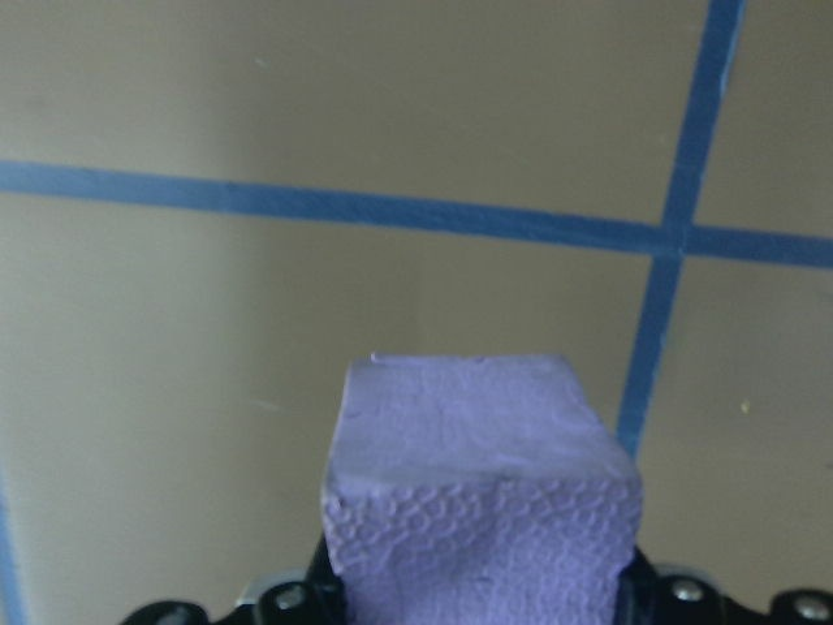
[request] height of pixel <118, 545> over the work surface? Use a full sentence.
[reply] Pixel <118, 545> is 0 mm above the work surface.
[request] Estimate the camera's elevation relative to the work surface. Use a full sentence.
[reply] The lens's height over the work surface is 190 mm.
